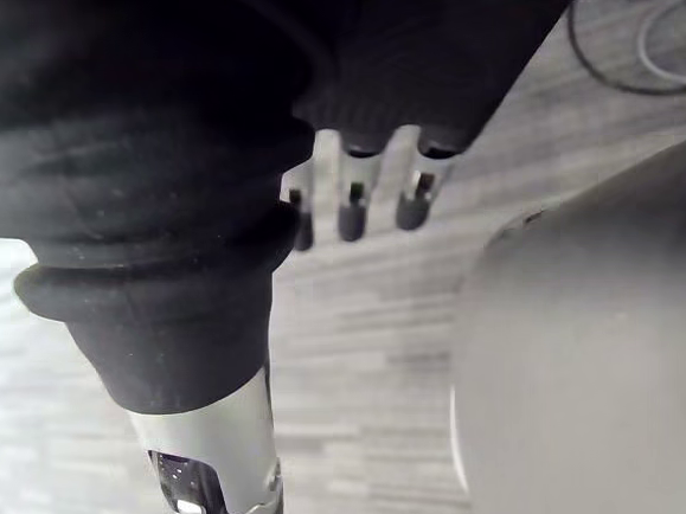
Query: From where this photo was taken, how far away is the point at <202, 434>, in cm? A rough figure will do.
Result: It's roughly 10 centimetres from the lens.
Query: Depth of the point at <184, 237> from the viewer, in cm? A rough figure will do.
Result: About 6 centimetres from the camera.
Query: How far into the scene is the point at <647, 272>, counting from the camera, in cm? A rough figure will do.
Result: Looks like 15 centimetres.
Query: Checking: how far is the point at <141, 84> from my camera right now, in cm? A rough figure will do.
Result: Estimated at 6 centimetres.
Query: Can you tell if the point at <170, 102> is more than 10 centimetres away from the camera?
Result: Nope
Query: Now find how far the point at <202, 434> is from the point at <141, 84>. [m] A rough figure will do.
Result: It comes to 0.09 metres.
